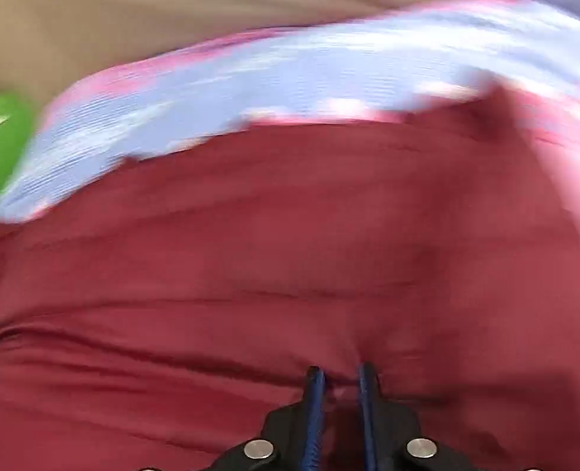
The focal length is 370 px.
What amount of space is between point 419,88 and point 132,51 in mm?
498

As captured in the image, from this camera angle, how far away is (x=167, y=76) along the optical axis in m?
0.574

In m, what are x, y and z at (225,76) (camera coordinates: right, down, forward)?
(-0.098, -0.228, 0.490)

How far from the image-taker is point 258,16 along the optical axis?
1.653 feet

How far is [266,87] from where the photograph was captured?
1.386 feet

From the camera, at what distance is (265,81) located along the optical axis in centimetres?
43.0

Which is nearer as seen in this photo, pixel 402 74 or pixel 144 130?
pixel 402 74

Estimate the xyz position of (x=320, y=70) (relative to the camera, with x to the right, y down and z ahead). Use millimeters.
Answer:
(29, -196, 405)

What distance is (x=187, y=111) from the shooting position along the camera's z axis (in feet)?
1.537

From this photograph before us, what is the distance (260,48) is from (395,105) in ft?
0.936

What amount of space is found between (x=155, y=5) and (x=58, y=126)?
0.282m

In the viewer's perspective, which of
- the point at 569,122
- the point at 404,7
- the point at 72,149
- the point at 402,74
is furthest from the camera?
the point at 72,149

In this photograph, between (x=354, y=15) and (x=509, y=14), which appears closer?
(x=509, y=14)

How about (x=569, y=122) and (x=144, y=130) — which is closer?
(x=569, y=122)

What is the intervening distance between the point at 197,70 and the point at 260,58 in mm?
132

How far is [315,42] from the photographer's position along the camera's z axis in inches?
17.89

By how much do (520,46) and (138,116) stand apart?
559 millimetres

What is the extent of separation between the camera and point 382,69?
0.375m

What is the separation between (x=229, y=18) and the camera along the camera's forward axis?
0.507 m

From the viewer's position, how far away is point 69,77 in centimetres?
58.8

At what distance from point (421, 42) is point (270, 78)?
0.627 feet

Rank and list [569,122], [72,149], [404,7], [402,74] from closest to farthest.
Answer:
[569,122] < [402,74] < [404,7] < [72,149]

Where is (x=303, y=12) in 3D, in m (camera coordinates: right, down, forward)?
(0.006, -0.345, 0.494)
